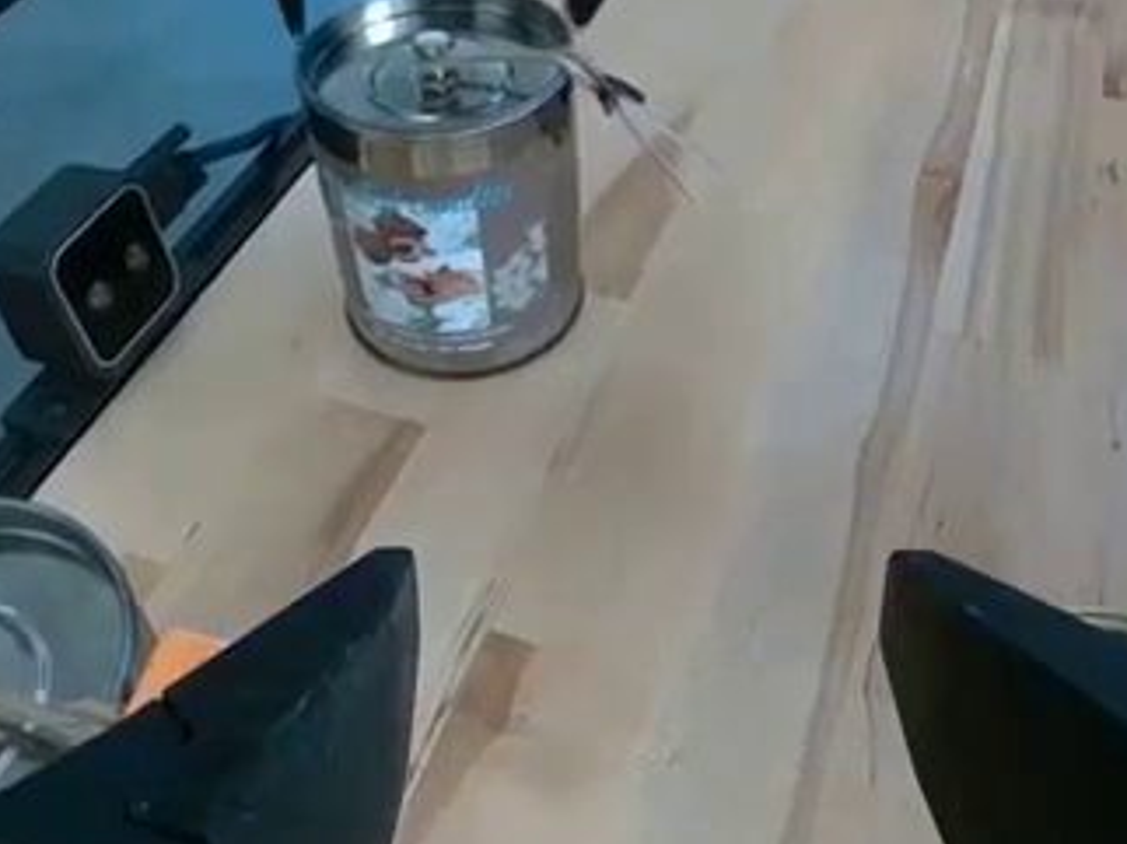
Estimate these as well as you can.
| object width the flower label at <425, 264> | 5.5 centimetres. |
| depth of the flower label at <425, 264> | 31.5 centimetres. |
